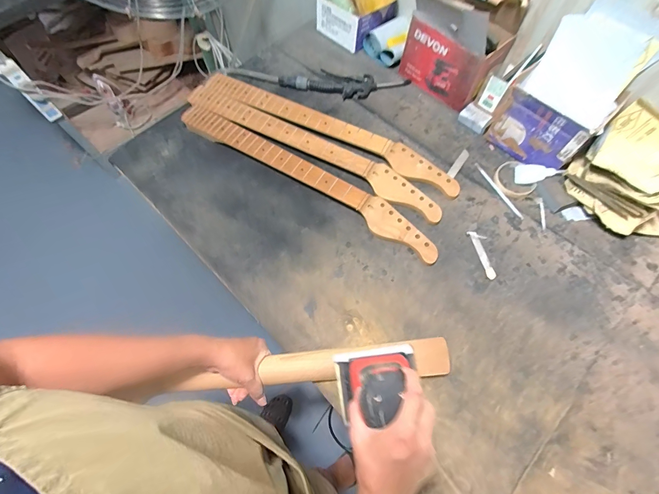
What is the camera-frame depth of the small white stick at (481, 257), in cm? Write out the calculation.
Opposite edges: (471, 231), (494, 279)
Actual span parallel to the image plane: about 10.7 cm
Span in the image = sqrt((494 - 471)^2 + (279 - 231)^2) = 53 px
Focal length: about 330 px
Distance from the camera = focal length * actual span / span in the image = 330 * 10.7 / 53 = 66.6 cm
